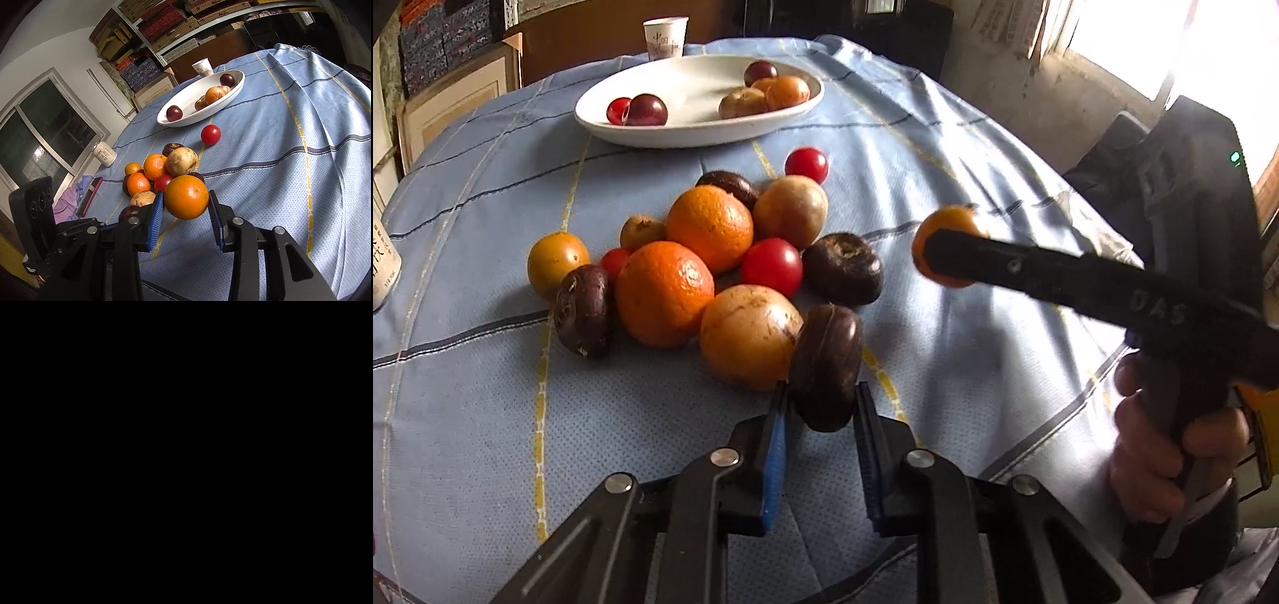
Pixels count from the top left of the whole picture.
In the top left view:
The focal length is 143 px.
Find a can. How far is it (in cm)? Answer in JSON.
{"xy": [104, 155], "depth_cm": 43.9}
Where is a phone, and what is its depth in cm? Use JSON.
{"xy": [91, 196], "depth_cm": 38.0}
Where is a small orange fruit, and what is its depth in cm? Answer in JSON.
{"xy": [187, 196], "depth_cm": 10.2}
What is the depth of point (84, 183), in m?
0.69
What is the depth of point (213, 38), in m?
0.93
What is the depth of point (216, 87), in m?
0.25
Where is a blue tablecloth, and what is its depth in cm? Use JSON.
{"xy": [224, 189], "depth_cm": 15.7}
